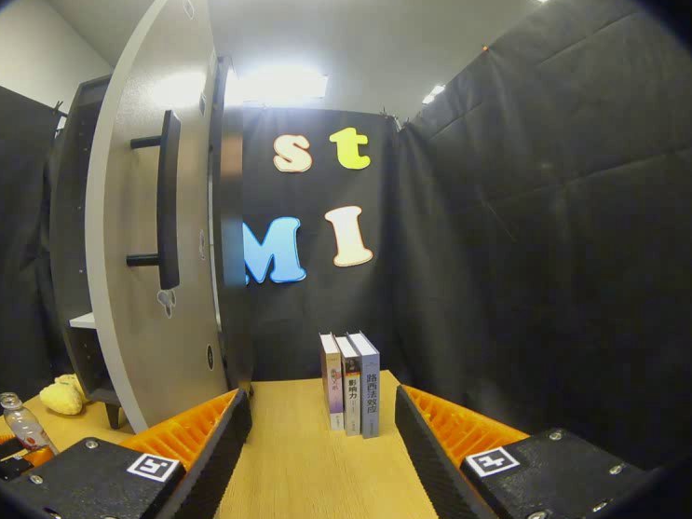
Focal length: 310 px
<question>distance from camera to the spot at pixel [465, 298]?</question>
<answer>98.5 cm</answer>
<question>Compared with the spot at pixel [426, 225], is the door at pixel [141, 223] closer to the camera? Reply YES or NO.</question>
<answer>YES</answer>
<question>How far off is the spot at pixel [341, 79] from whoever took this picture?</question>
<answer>251.1 cm</answer>
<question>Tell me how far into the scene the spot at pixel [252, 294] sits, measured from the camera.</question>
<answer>113.6 cm</answer>
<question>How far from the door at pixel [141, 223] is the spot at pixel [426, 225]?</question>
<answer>111.8 cm</answer>
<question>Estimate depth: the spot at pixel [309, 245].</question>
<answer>121.9 cm</answer>
